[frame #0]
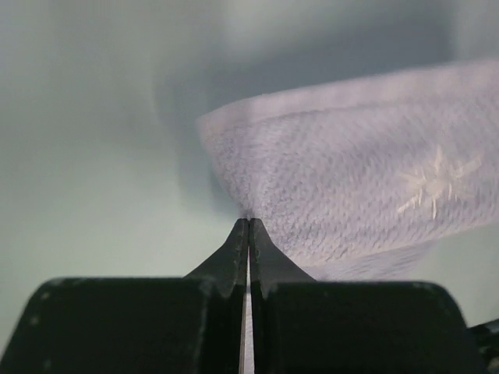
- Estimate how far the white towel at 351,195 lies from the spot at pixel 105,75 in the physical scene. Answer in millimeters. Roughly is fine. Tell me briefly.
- About 178 millimeters, straight-line.
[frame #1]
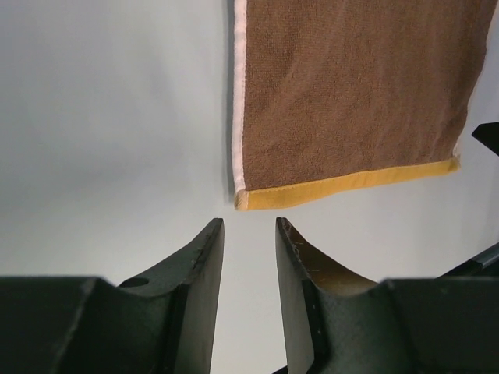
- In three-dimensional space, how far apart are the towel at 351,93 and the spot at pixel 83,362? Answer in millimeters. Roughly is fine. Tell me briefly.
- Roughly 227 millimeters.
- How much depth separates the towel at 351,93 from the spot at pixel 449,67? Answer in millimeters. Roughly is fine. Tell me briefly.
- The spot at pixel 449,67 sits 45 millimeters further back.
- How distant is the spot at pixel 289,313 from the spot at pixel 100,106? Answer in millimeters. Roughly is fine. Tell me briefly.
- They're about 134 millimeters apart.
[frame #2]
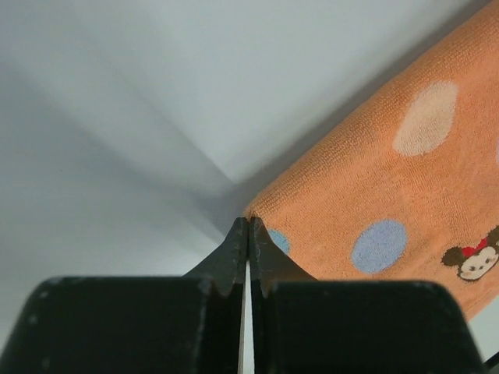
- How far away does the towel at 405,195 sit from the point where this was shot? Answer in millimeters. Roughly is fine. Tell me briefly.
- 153 millimeters, roughly.
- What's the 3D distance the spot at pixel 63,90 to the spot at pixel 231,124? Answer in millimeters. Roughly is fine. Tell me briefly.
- About 66 millimeters, straight-line.
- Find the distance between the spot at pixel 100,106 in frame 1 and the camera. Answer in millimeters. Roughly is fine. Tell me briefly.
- 154 millimeters or so.
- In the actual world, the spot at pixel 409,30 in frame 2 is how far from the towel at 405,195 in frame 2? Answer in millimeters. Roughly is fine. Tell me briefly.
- Around 80 millimeters, point to point.
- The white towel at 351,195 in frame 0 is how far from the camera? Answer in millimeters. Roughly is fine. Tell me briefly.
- It's 229 millimeters away.
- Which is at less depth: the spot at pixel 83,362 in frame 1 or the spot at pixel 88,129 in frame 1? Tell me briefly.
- Going with the spot at pixel 83,362 in frame 1.
